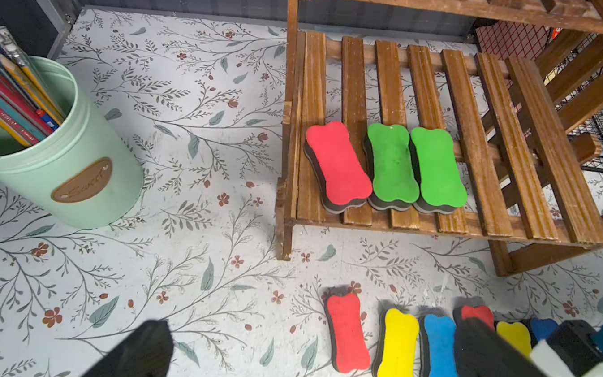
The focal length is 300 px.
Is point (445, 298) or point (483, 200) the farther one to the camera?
point (445, 298)

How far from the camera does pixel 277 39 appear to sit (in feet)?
1.731

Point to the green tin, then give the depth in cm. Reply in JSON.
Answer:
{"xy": [32, 173], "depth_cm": 26.1}

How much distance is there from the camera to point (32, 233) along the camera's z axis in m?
0.367

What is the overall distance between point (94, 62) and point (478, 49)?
0.687 m

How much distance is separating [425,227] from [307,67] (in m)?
0.187

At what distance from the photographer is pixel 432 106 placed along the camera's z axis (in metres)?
0.300

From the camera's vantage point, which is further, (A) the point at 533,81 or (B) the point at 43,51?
(B) the point at 43,51

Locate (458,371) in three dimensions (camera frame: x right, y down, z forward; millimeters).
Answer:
(49, 53, 97)

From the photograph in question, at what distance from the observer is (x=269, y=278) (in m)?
0.370

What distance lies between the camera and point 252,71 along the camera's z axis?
49.4 centimetres

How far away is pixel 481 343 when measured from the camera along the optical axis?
0.084 m

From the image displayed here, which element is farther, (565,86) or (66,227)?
(66,227)

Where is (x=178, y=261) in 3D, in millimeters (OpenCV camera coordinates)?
(-144, 80, 368)

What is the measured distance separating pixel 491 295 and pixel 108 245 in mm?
471

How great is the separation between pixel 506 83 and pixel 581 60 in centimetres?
6.6

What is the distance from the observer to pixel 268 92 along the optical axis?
0.480 m

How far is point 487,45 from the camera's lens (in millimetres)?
540
